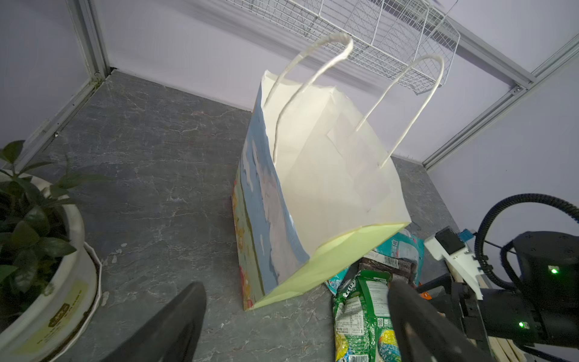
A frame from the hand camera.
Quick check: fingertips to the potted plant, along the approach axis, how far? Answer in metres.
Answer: 0.054 m.
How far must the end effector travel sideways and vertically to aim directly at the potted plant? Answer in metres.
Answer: Left: 0.203 m / down: 0.078 m.
